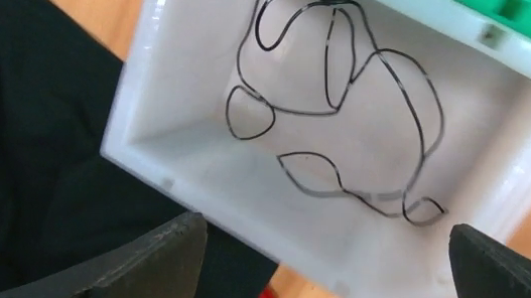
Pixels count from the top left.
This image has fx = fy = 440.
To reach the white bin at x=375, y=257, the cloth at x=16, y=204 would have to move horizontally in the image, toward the right.
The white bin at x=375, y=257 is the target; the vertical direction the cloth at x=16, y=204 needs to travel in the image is down.
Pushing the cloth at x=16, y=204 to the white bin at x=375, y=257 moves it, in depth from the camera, closer
